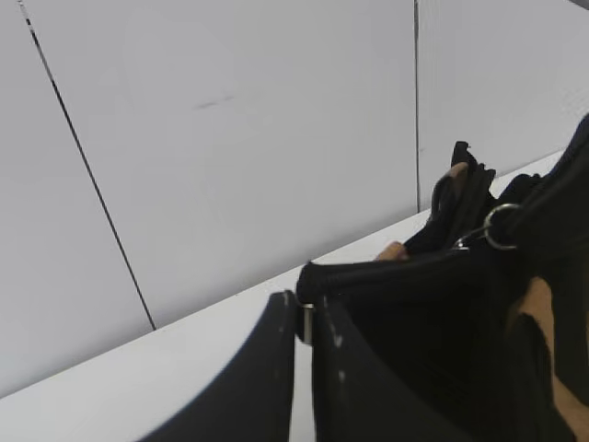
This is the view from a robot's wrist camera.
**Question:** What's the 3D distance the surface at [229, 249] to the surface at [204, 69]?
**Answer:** Around 20.2 cm, point to point.

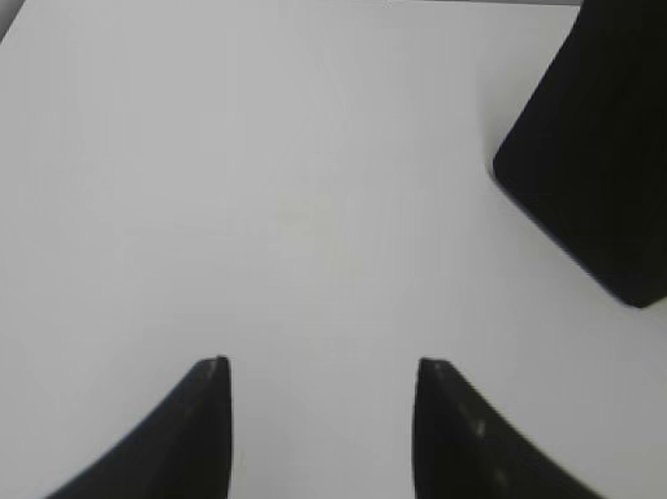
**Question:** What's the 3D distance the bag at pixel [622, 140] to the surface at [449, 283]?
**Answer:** Around 13.7 cm, point to point.

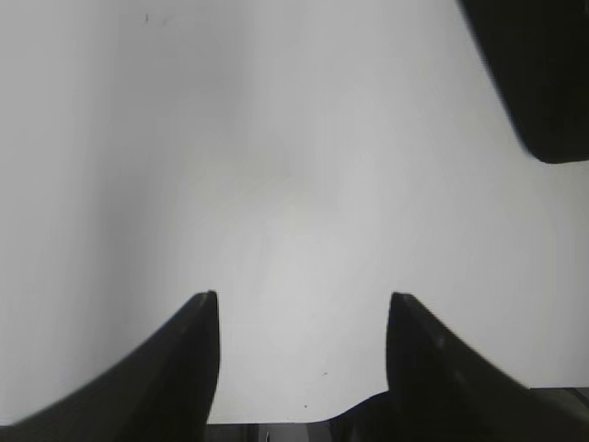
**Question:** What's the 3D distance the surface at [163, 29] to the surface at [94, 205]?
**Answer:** Around 11.0 cm, point to point.

